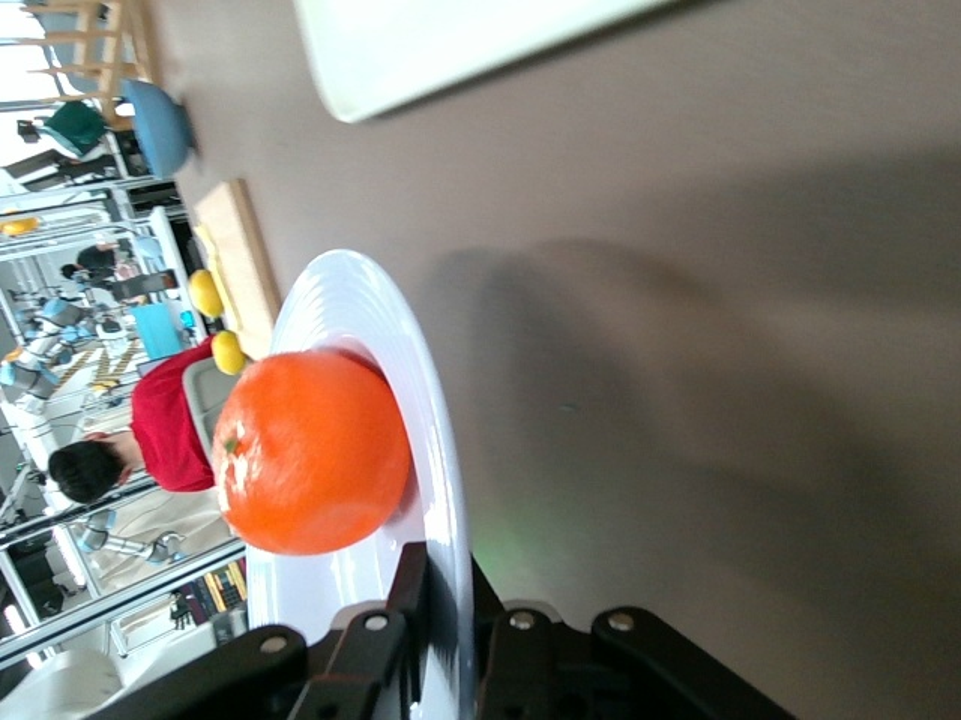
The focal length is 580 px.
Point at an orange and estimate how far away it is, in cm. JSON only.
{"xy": [311, 450], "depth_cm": 17.0}
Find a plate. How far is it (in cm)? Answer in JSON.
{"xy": [346, 306], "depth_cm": 19.9}
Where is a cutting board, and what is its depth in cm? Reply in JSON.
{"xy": [225, 218], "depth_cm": 69.3}
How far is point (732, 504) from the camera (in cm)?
18.1
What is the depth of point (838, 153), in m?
0.124
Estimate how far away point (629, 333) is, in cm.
19.6
